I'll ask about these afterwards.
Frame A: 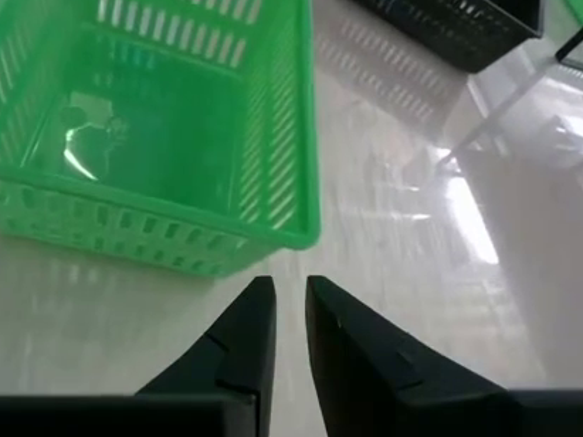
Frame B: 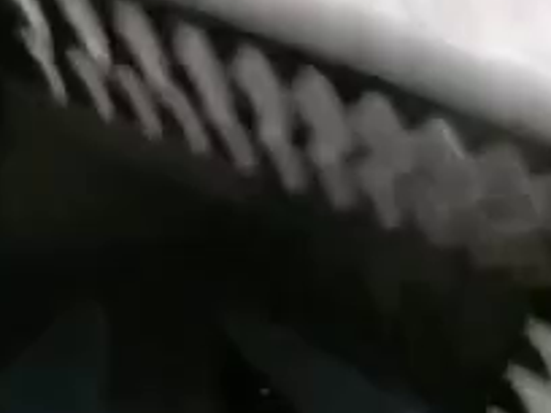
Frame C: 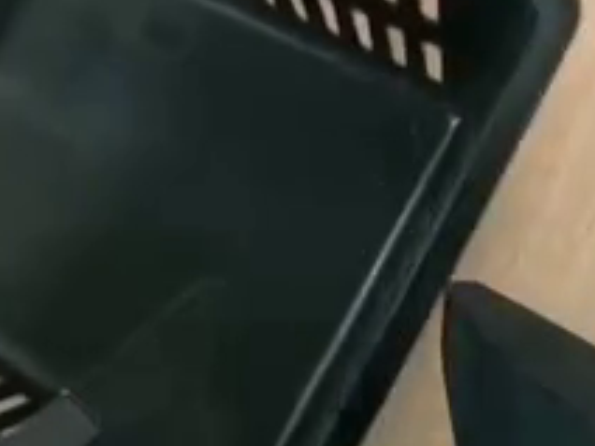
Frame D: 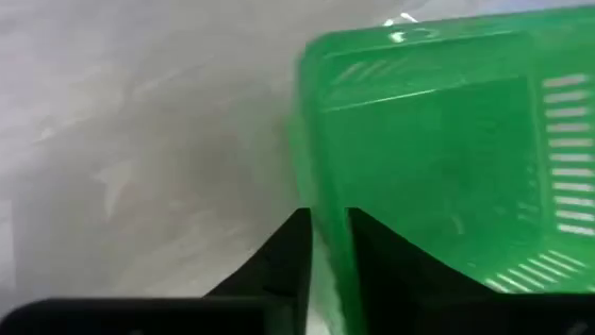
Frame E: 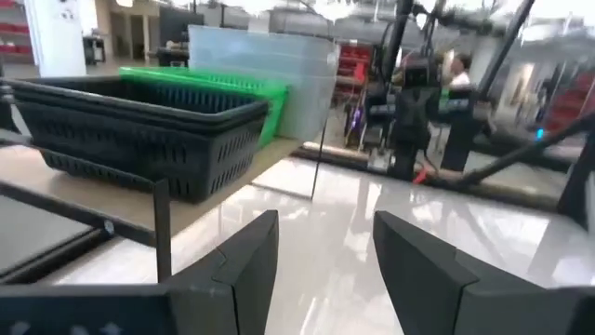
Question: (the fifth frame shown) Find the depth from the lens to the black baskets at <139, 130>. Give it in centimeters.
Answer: 20.1

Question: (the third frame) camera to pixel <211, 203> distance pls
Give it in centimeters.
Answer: 33.1

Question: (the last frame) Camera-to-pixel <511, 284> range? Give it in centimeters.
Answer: 5.7

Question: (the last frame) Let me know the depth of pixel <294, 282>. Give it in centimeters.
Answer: 33.3

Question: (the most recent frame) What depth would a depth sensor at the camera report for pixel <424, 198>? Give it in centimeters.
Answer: 55.3

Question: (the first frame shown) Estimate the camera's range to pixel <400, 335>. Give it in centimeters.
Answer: 7.8

